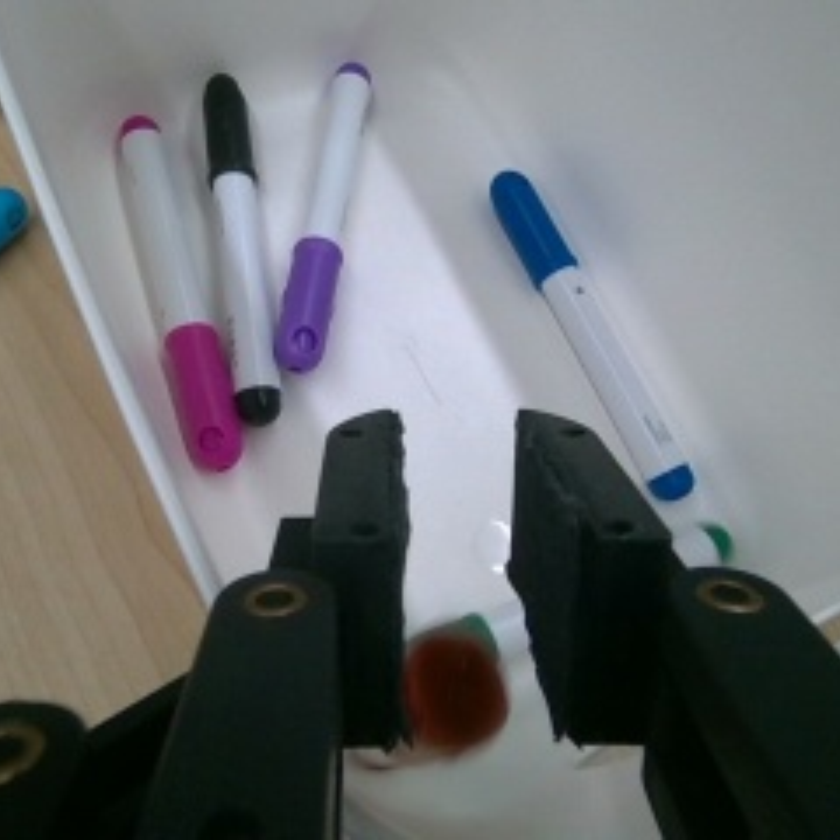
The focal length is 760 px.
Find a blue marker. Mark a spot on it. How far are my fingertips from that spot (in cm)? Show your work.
Where the fingertips would meet: at (450, 465), depth: about 11.2 cm
Blue marker: at (547, 260), depth: about 27.5 cm
Forward = object depth - fingertip depth = 27.5 - 11.2 = 16.3 cm
Right of the fingertips: about 4.8 cm
Down from the fingertips: about -6.5 cm
Distance = sqrt(forward^2 + right^2 + down^2) = sqrt(16.3^2 + 4.8^2 + (-6.5)^2) = 18.2 cm
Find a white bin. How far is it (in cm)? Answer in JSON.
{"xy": [838, 201], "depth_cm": 19.3}
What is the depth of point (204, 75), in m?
0.275
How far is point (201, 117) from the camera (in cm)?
28.3
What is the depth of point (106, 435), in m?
0.246
